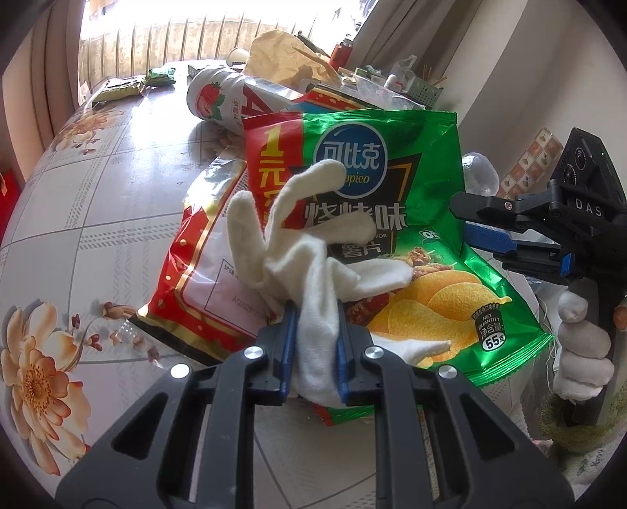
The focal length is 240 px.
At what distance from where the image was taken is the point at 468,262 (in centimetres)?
15.2

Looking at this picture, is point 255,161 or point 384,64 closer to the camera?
point 255,161

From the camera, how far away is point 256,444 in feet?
0.27

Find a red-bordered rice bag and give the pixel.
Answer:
[195, 269]

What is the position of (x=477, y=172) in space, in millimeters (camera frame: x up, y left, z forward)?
(91, -191, 227)

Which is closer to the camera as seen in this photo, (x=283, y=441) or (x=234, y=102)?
(x=283, y=441)

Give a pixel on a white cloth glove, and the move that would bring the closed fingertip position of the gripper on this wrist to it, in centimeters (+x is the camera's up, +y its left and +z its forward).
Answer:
(309,269), offset (2.6, 0.3, -2.0)

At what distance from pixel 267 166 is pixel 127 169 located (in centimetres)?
13.3

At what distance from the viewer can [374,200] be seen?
0.534 ft

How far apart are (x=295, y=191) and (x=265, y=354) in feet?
0.26

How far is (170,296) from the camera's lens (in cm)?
9.1

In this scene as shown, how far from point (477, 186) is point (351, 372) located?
0.27 metres

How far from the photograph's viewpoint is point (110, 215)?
0.12 metres

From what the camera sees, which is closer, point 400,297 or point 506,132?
point 400,297

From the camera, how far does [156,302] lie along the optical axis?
0.09 metres

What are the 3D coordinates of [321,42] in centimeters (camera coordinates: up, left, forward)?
(163.4, -4.8, 137.7)

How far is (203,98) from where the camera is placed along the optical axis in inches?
7.15

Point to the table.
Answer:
(98, 204)

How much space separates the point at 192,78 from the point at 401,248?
0.44m

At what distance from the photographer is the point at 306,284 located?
107mm
